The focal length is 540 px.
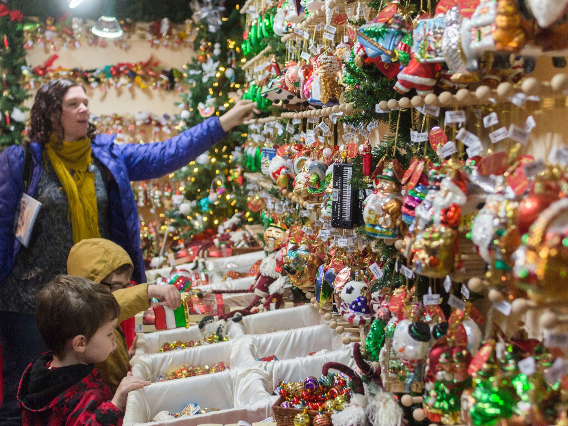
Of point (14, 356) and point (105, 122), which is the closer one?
point (14, 356)

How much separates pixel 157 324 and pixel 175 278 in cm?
60

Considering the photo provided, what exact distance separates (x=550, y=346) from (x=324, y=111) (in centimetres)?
116

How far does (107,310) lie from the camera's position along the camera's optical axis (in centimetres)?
180

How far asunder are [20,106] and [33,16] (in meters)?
0.86

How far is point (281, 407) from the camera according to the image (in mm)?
1593

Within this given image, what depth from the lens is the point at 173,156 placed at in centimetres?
309

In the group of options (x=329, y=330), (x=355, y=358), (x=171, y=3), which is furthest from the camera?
(x=171, y=3)

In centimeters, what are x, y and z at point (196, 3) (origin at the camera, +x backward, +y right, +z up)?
(-494, -79, 190)

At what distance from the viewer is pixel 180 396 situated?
197 centimetres

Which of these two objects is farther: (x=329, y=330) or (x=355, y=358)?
(x=329, y=330)

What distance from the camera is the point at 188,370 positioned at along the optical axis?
2200mm

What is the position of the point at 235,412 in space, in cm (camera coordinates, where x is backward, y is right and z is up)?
(-172, -15, -63)

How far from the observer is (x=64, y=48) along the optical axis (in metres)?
5.26

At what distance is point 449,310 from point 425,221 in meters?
0.41

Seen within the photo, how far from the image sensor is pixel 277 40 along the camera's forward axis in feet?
9.10

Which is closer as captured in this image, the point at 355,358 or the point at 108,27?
the point at 355,358

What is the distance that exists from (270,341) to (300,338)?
0.43 feet

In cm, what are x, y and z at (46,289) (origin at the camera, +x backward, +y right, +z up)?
(-179, -78, -25)

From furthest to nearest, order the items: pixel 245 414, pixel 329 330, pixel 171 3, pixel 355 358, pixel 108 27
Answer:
pixel 171 3
pixel 108 27
pixel 329 330
pixel 245 414
pixel 355 358

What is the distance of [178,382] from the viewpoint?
1951 millimetres

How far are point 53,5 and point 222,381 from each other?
4.44 metres

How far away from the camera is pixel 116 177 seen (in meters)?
2.74
